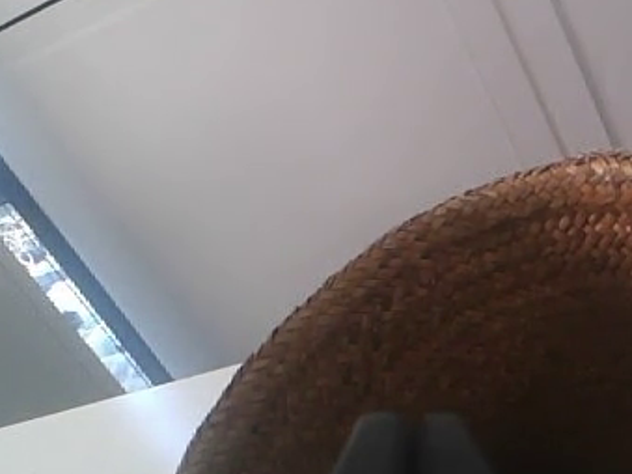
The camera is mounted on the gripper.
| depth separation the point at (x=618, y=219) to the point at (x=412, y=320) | 87 mm |
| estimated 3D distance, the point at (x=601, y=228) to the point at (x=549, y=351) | 95 mm |
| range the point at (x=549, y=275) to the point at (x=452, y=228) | 57 mm |
